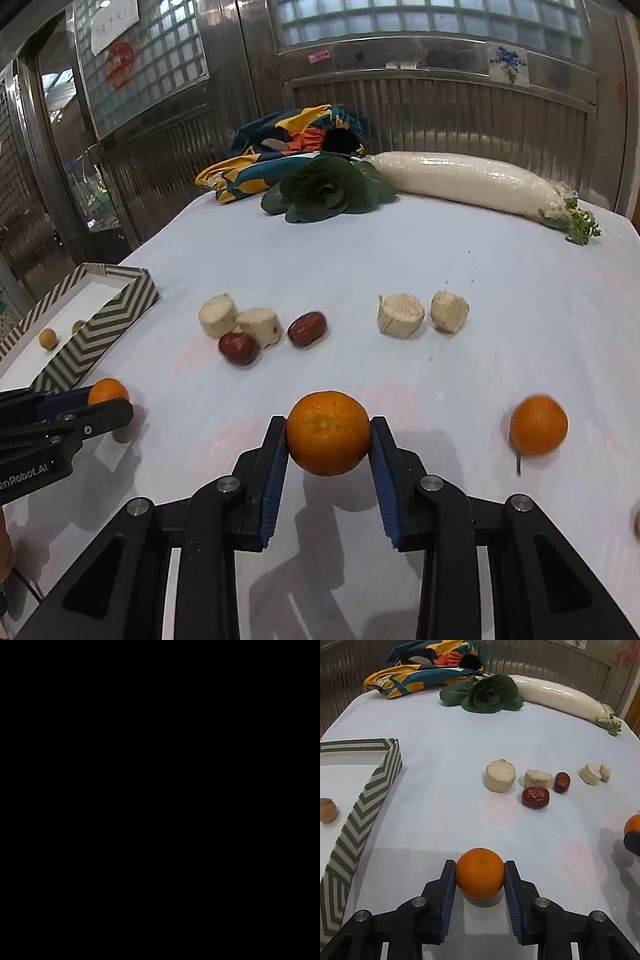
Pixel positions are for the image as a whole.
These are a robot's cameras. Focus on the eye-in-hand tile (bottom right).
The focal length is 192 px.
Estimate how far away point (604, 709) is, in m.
0.355
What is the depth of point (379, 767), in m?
0.146
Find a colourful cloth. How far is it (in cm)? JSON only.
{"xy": [422, 674], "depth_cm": 32.7}
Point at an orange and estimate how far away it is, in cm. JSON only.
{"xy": [480, 876], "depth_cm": 10.4}
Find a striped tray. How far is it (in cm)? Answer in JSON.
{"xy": [370, 792], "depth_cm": 13.8}
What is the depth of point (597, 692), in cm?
48.8
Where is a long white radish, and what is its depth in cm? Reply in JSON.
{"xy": [562, 698], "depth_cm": 35.4}
